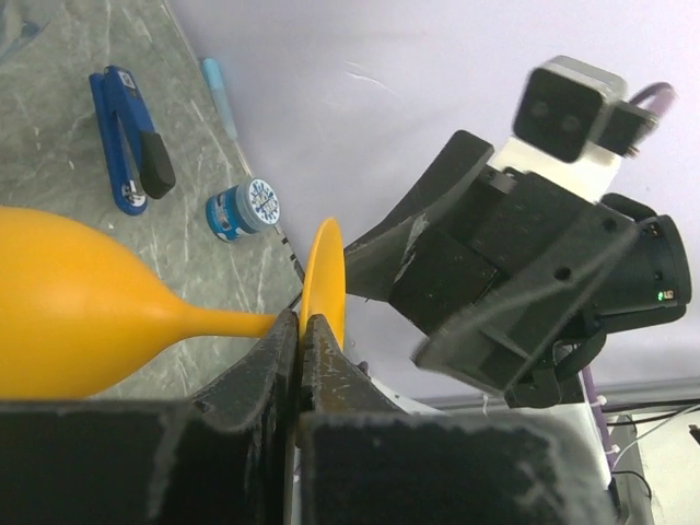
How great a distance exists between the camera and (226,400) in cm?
7.9

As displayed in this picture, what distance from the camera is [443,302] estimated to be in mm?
244

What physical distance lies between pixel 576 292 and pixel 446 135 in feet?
1.506

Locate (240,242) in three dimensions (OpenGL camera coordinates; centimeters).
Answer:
(-14.8, 2.7, -62.5)

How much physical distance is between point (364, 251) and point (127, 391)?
1.085 feet

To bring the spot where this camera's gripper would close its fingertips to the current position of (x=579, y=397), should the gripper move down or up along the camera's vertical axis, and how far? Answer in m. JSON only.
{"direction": "down", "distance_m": 0.081}

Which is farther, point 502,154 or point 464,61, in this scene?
point 464,61

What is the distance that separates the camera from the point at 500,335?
0.680 feet

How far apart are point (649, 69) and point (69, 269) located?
60.2 centimetres

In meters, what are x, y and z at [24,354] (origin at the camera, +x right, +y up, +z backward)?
(-0.087, -0.025, -0.120)

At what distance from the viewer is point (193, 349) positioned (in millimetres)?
508

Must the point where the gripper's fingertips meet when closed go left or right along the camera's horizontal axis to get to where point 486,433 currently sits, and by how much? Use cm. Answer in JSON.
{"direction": "right", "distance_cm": 2.4}

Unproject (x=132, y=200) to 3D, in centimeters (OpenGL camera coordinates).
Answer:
(-22.5, 6.4, -47.5)

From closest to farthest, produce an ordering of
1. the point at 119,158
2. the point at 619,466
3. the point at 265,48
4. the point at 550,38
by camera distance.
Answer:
the point at 119,158, the point at 550,38, the point at 265,48, the point at 619,466

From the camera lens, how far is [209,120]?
0.635 meters

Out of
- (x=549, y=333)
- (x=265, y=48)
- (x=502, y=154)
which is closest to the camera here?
(x=549, y=333)

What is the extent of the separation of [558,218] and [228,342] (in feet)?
1.403

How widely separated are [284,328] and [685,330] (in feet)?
2.252

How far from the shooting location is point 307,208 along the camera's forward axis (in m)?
0.742

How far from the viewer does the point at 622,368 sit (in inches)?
26.91

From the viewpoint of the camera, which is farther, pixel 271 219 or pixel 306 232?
pixel 306 232

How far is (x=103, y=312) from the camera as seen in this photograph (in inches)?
5.08

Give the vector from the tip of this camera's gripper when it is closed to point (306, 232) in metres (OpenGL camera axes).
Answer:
(-0.057, 0.067, -0.614)

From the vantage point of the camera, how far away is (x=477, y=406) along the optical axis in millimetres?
774

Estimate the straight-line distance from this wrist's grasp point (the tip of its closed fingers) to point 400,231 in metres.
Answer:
0.090

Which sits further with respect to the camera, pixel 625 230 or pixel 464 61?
pixel 464 61

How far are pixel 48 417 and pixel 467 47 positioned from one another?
0.624m
